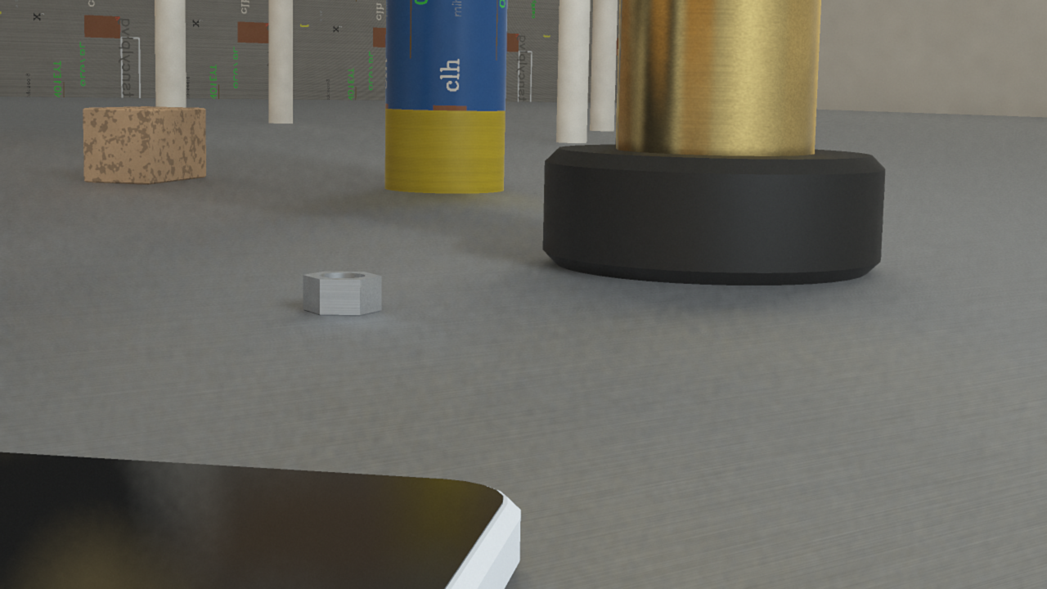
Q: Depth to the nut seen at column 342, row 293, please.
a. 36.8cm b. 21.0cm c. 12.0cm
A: a.
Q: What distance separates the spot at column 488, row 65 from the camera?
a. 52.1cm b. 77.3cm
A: b.
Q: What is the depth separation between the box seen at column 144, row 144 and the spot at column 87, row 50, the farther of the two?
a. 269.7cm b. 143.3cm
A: a.
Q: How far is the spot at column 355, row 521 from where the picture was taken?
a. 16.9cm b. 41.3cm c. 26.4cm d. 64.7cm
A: a.
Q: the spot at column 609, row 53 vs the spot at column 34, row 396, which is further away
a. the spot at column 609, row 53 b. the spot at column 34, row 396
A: a.
